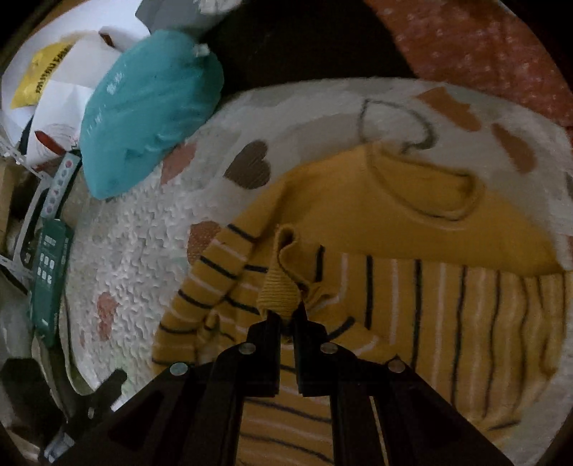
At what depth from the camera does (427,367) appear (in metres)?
0.137

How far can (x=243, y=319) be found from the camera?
21.3 centimetres

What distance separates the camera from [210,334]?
0.225 meters

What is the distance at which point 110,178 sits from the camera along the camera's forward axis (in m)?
0.325

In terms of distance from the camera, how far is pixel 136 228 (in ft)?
1.122

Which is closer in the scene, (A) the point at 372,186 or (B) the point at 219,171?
(A) the point at 372,186

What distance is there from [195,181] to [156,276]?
0.161 metres

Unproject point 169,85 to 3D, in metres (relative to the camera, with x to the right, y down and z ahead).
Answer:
(-0.184, -0.260, 0.252)

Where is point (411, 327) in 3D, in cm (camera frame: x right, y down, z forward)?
(11.0, 7.0, 15.6)

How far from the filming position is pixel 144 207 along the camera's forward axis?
0.350 m

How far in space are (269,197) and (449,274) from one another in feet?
0.608

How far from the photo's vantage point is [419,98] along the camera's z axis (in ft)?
0.766

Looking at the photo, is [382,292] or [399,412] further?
[382,292]

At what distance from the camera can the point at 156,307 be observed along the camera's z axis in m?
0.278

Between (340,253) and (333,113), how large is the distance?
0.213 metres

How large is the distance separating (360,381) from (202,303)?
18.7cm

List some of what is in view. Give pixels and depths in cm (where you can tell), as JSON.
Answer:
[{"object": "sweater", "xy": [412, 222], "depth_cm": 18.0}, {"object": "green box", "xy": [50, 272]}, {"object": "yellow label", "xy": [39, 79]}, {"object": "quilt", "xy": [143, 233], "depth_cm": 33.2}]

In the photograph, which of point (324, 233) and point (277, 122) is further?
point (277, 122)
